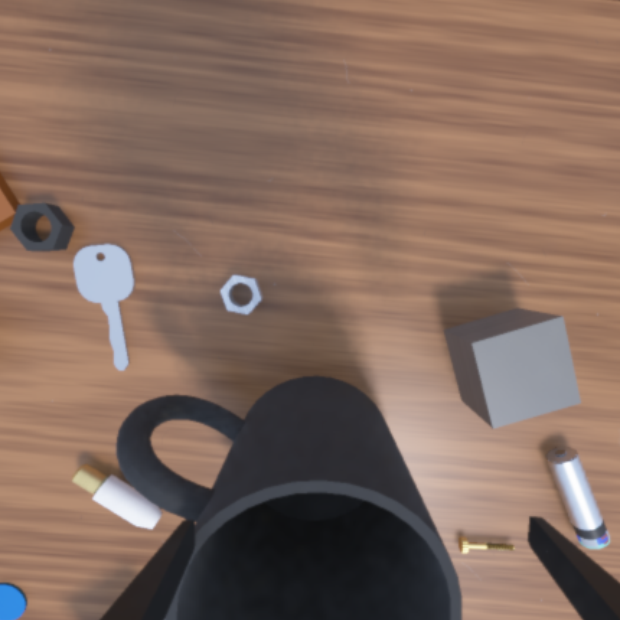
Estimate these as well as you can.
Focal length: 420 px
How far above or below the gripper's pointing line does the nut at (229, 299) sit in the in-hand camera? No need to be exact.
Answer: 5 cm up
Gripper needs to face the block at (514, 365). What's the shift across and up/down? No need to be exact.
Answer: 7 cm to the right, 2 cm up
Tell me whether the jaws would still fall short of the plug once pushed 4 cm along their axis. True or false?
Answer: true
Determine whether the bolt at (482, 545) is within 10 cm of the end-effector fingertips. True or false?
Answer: false
